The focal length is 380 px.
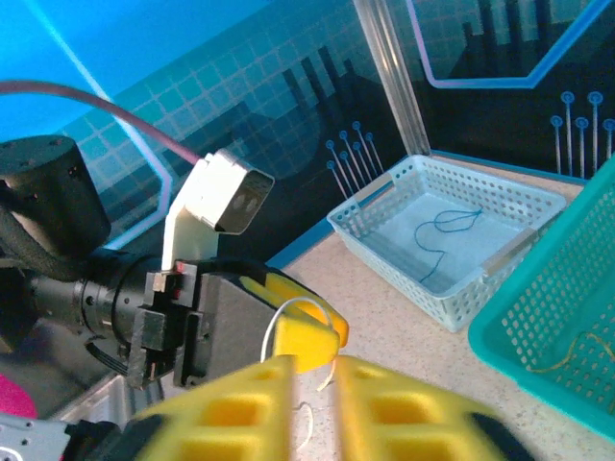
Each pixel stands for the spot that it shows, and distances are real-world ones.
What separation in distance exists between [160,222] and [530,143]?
0.660 m

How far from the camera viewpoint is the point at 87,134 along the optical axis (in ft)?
1.924

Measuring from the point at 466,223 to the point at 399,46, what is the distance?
393mm

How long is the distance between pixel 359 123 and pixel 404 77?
13.0 cm

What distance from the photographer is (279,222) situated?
791mm

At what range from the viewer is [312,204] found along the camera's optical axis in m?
0.813

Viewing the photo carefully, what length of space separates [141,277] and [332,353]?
116mm

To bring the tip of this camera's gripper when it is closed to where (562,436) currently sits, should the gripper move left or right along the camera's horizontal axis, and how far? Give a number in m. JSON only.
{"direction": "right", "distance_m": 0.232}

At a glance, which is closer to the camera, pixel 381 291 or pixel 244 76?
pixel 381 291

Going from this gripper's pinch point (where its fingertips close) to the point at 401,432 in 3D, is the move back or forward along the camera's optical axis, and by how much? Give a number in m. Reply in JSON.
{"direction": "back", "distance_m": 0.034}

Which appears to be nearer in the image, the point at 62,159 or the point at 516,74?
the point at 62,159

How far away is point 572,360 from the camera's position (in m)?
0.381

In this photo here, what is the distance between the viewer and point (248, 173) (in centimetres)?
20.1

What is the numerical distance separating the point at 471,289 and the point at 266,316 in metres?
0.335

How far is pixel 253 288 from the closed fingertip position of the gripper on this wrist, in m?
0.107

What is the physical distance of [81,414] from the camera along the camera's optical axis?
2.196ft

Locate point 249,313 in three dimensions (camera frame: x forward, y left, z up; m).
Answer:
(0.181, 0.029, -0.038)

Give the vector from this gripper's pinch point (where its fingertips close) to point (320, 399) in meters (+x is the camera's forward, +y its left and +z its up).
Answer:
(0.390, -0.014, -0.178)

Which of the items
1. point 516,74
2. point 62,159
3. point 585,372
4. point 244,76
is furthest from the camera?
point 244,76

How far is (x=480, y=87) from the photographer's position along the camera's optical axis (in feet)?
2.136

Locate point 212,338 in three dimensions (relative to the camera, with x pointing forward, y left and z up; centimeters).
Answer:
(18.6, 4.8, -5.2)

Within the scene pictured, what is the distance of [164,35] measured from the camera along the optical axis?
0.592 metres

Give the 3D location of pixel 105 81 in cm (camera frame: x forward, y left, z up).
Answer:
(57.4, 31.4, 23.6)

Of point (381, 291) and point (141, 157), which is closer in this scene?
point (381, 291)

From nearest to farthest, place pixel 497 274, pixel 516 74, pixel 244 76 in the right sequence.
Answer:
pixel 497 274, pixel 516 74, pixel 244 76

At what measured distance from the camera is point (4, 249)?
0.190 m

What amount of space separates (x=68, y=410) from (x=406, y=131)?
886mm
